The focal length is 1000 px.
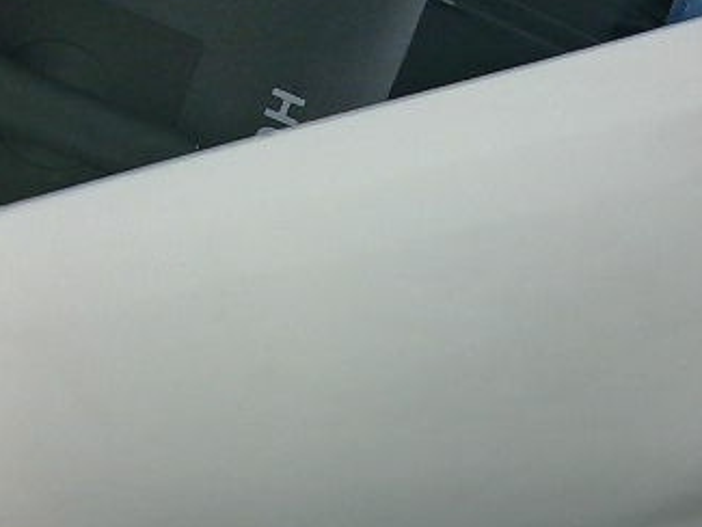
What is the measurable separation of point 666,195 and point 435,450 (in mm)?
34

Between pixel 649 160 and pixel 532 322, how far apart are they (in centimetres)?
2.0

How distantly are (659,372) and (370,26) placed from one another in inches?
18.33

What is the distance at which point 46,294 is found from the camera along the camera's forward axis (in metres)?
0.110

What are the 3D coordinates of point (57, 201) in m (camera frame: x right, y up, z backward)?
(-0.034, 0.007, -0.120)

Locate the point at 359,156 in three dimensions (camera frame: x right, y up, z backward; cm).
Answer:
(0.1, 1.1, -10.8)

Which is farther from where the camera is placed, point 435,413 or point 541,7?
point 541,7

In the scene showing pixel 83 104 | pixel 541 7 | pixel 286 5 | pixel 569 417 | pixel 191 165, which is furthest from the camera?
pixel 541 7

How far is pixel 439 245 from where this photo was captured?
0.327ft

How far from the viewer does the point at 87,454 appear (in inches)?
4.16

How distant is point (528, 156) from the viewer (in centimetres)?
10.2

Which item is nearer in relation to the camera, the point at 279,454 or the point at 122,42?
the point at 279,454

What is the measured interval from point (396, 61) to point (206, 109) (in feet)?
0.344

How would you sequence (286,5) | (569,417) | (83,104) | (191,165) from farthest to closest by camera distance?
(286,5) > (83,104) > (191,165) > (569,417)

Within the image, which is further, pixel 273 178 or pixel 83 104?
pixel 83 104

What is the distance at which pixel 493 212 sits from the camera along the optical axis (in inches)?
3.92

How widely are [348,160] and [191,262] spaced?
0.020 m

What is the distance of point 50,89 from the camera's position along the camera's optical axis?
18.58 inches

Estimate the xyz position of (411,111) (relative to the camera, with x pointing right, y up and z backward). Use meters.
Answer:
(0.007, 0.017, -0.113)

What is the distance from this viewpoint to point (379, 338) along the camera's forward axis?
3.91 inches

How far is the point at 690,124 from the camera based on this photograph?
0.099 meters

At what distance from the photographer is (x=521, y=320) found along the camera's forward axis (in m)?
0.097

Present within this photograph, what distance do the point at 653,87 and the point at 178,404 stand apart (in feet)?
0.194
